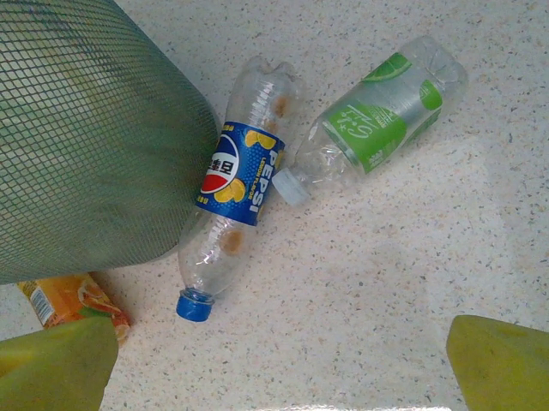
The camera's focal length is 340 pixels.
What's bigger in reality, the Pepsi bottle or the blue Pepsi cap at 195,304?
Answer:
The Pepsi bottle
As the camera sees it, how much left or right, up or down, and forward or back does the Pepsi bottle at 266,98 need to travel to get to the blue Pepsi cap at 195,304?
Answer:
6.1 centimeters left, then 17.3 centimeters down, then 0.9 centimeters forward
